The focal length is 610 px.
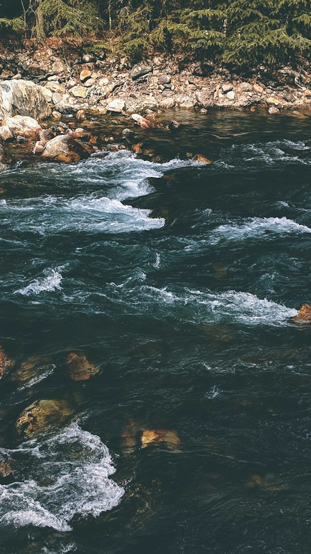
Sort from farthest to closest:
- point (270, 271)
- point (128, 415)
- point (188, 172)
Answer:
point (188, 172) → point (270, 271) → point (128, 415)

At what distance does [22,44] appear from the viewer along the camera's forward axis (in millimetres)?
25094

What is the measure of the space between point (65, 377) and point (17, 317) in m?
1.69

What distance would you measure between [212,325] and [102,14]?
70.2 feet

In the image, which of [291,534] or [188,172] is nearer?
[291,534]

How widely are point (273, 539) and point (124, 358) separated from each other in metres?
3.07

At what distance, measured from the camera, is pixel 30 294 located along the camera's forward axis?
29.4ft

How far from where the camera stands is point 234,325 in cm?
807

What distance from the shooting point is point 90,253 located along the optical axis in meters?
10.5

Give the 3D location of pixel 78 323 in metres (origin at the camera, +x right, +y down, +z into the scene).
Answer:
(-1.04, 0.63, 8.16)

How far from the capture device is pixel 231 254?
1035cm

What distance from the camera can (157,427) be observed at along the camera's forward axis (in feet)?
19.9

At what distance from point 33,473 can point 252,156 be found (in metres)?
12.3

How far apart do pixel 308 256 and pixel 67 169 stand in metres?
7.13

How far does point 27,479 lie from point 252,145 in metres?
13.7

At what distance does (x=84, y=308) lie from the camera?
8618mm

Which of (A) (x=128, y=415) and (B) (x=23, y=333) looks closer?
(A) (x=128, y=415)

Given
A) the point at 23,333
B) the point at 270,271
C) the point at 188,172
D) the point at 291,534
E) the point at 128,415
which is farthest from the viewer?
the point at 188,172

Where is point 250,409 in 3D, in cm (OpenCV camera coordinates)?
(100, 139, 636)

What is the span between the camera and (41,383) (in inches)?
265

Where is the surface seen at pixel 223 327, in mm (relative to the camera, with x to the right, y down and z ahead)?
(889, 672, 8006)

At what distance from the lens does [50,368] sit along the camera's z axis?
7007 mm

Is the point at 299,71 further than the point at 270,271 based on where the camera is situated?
Yes
